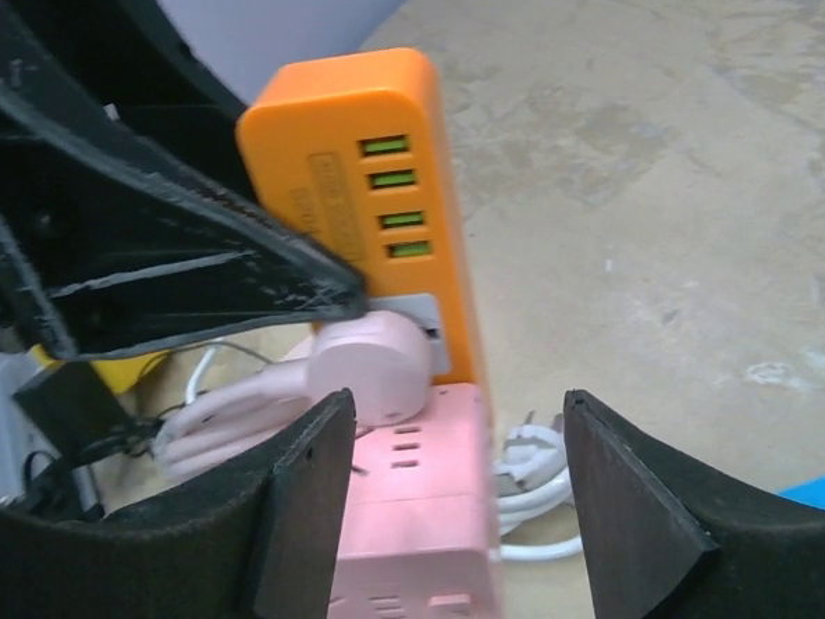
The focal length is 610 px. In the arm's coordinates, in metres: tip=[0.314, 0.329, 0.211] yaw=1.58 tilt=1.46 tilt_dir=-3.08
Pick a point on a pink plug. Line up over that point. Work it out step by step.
Pink plug: at (376, 352)
Going straight down, the gripper lands at: (633, 562)
Offset right in the image ≈ -0.026 m
Offset up in the image ≈ 0.019 m
Image right, in the arm's axes = (cos(yaw), sin(yaw)) = (cos(1.58), sin(1.58)) = (-0.009, 1.000)
Image up, in the arm's axes = (-sin(yaw), cos(yaw)) = (-1.000, -0.009)
Move = offset right × image right + offset up × image up = -0.026 × (-0.009, 1.000) + 0.019 × (-1.000, -0.009) = (-0.019, -0.026) m
New position = tip + move = (0.314, 0.329) + (-0.019, -0.026) = (0.295, 0.303) m
Length of the move = √((-0.019)² + (-0.026)²) = 0.032 m
Already lined up (within 0.02 m)? 0.032 ≥ 0.02, so no
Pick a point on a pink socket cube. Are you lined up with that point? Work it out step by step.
Pink socket cube: at (423, 507)
Going straight down, the gripper lands at: (633, 562)
Offset right in the image ≈ -0.022 m
Offset up in the image ≈ -0.017 m (measured parallel to the ground, though from here the point appears above the landing spot)
Image right, in the arm's axes = (cos(yaw), sin(yaw)) = (cos(1.58), sin(1.58)) = (-0.009, 1.000)
Image up, in the arm's axes = (-sin(yaw), cos(yaw)) = (-1.000, -0.009)
Move = offset right × image right + offset up × image up = -0.022 × (-0.009, 1.000) + (-0.017) × (-1.000, -0.009) = (0.017, -0.022) m
New position = tip + move = (0.314, 0.329) + (0.017, -0.022) = (0.331, 0.307) m
Length of the move = √(0.017² + (-0.022)²) = 0.028 m
Lined up (within 0.02 m)? 0.028 ≥ 0.02, so no
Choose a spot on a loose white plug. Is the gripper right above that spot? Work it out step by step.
Loose white plug: at (539, 448)
Going straight down, the gripper lands at: (633, 562)
Offset right in the image ≈ -0.041 m
Offset up in the image ≈ 0.062 m
Image right, in the arm's axes = (cos(yaw), sin(yaw)) = (cos(1.58), sin(1.58)) = (-0.009, 1.000)
Image up, in the arm's axes = (-sin(yaw), cos(yaw)) = (-1.000, -0.009)
Move = offset right × image right + offset up × image up = -0.041 × (-0.009, 1.000) + 0.062 × (-1.000, -0.009) = (-0.062, -0.042) m
New position = tip + move = (0.314, 0.329) + (-0.062, -0.042) = (0.252, 0.287) m
Length of the move = √((-0.062)² + (-0.042)²) = 0.075 m
Lined up (within 0.02 m)? 0.075 ≥ 0.02, so no
